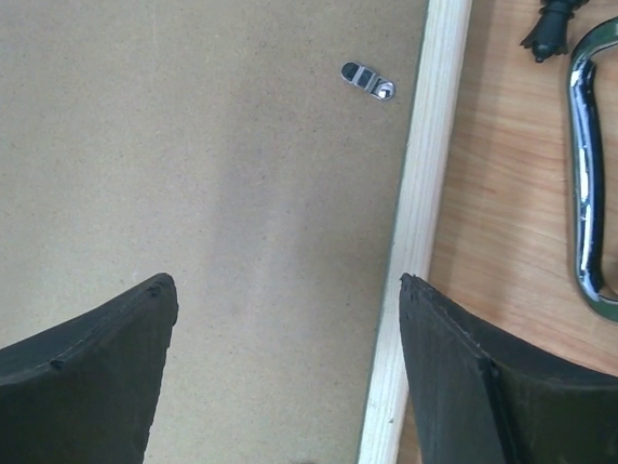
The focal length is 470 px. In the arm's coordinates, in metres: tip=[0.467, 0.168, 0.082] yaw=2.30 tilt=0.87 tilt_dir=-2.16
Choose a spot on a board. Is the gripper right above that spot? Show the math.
Board: pixel (149, 136)
Where the gripper would land: (328, 265)
Gap right in the picture ≈ -0.091 m
Gap up in the picture ≈ 0.062 m
Picture right, in the arm's axes = (cos(yaw), sin(yaw)) = (cos(2.30), sin(2.30)) = (-0.666, 0.746)
Picture up, in the arm's axes = (-sin(yaw), cos(yaw)) = (-0.746, -0.666)
Move = gap right × picture right + gap up × picture up = -0.091 × (-0.666, 0.746) + 0.062 × (-0.746, -0.666) = (0.014, -0.109) m
Goal = tip + move = (0.467, 0.168) + (0.014, -0.109) = (0.481, 0.059) m
Length of the move = √(0.014² + (-0.109)²) = 0.110 m
Lined up (within 0.02 m)? 0.110 ≥ 0.02, so no
